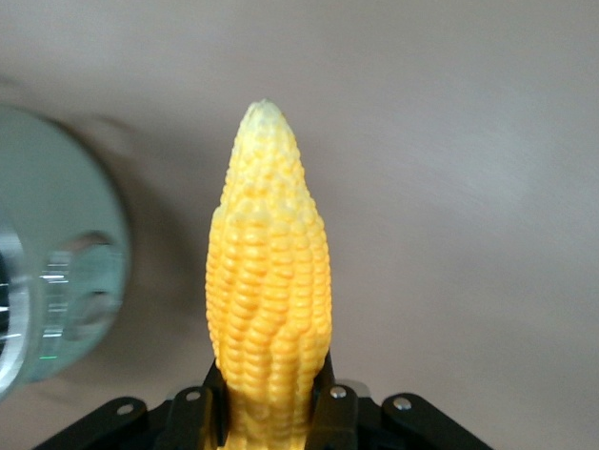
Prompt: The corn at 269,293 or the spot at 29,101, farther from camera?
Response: The spot at 29,101, by depth.

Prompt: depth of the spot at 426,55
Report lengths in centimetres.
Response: Its depth is about 29.5cm.

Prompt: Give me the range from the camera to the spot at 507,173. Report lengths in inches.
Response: Maybe 12.1in.

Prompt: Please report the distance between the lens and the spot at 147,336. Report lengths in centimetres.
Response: Somewhere near 38.3cm.

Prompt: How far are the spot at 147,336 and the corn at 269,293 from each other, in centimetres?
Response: They're about 32.2cm apart.

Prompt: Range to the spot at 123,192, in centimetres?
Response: Roughly 35.1cm.

